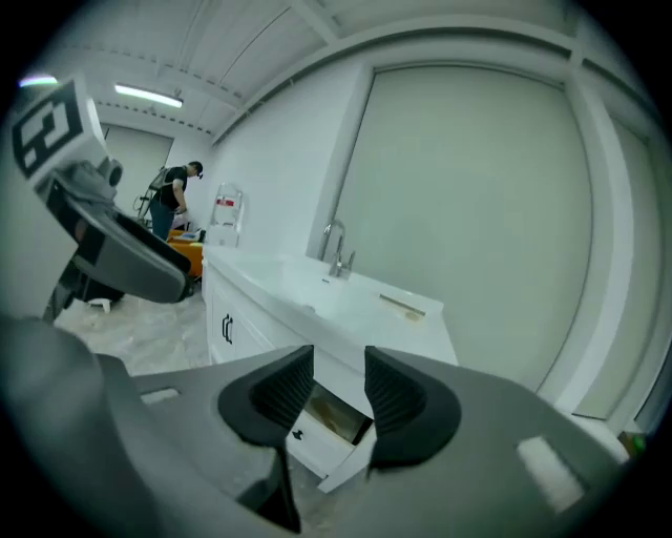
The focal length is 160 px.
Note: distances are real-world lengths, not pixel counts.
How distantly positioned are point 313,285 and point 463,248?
2.400 ft

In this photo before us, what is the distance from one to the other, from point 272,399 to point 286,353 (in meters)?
0.03

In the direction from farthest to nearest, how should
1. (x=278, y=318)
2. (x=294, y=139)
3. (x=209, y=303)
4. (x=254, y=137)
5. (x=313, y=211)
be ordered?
1. (x=254, y=137)
2. (x=294, y=139)
3. (x=313, y=211)
4. (x=209, y=303)
5. (x=278, y=318)

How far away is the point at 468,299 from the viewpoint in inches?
24.05

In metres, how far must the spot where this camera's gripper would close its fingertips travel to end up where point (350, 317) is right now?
0.55

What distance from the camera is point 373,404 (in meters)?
0.09

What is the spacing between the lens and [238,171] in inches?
63.59

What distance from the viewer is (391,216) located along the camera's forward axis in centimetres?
81.6

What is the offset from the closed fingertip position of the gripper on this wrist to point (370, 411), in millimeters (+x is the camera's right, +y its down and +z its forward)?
(69, 209, 128)

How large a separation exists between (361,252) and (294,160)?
85.8cm

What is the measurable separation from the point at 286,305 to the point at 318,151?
103.2cm

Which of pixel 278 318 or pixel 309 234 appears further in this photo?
pixel 309 234

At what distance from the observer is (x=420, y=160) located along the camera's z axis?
2.335ft

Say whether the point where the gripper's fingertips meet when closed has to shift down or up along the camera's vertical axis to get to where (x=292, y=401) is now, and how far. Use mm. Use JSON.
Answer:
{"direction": "down", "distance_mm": 29}

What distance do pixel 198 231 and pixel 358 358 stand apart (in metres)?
3.35

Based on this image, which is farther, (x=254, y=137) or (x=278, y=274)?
(x=254, y=137)

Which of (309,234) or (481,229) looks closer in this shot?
(481,229)

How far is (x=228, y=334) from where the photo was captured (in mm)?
548

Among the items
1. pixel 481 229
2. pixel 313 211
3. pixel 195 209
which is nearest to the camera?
pixel 481 229

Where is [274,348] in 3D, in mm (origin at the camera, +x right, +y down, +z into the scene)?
(-159, 204, 373)

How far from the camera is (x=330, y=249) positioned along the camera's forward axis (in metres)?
1.04

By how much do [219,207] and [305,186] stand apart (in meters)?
1.00

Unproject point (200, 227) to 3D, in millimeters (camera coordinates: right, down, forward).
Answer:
(-2653, -812, 2508)

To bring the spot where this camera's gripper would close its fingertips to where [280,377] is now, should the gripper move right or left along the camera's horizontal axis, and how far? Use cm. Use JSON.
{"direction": "left", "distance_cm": 2.2}

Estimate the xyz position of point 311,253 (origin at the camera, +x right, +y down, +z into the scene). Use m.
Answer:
(-0.157, -0.097, 0.988)

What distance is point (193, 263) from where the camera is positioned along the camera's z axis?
148.2 centimetres

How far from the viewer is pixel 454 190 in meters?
0.63
